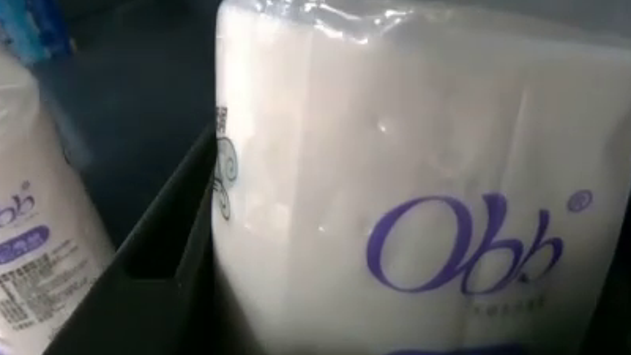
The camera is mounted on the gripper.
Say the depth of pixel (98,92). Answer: Approx. 471 mm
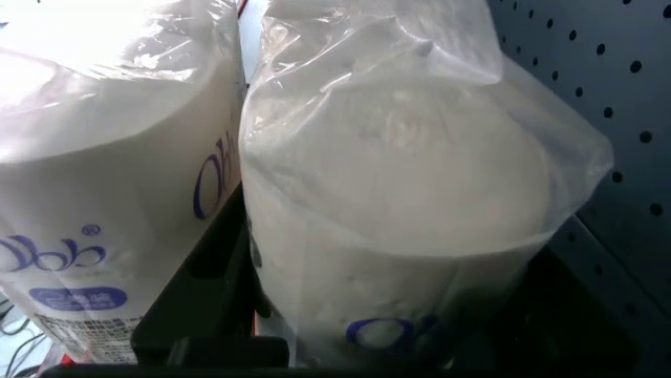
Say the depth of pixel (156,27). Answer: Approx. 113 mm
